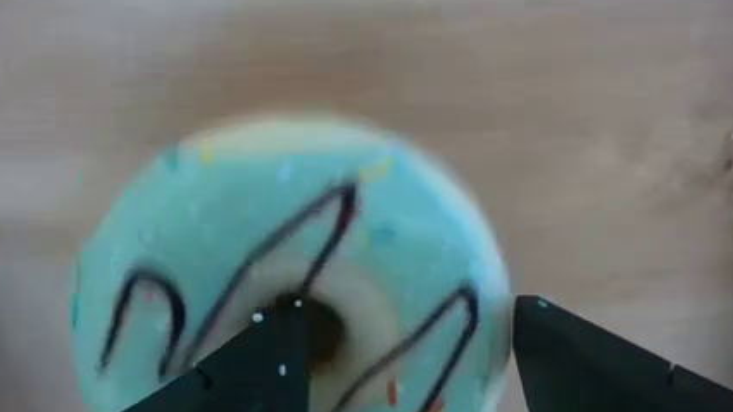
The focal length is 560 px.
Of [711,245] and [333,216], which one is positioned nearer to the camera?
[333,216]

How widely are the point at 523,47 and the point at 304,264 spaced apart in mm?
64

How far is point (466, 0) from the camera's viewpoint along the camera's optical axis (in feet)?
0.370

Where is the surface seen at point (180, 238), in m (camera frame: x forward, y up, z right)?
(0.093, -0.006, -0.031)

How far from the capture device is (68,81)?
108 millimetres

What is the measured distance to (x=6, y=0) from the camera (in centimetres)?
10.4

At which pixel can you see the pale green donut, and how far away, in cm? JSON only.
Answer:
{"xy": [387, 264], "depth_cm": 9.6}

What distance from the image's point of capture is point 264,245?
0.094 meters

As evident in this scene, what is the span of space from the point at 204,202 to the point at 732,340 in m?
0.128

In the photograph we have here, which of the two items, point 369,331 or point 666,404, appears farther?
point 369,331

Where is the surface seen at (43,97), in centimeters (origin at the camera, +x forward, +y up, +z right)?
(10.9, 2.1, -6.3)

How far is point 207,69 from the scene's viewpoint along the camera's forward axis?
11.1cm

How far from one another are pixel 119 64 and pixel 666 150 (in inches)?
4.57

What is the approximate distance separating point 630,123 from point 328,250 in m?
0.073

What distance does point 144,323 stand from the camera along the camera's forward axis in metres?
0.095

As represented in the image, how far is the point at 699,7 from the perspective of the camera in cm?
11.8

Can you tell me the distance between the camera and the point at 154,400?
0.213ft

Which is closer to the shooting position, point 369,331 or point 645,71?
point 369,331
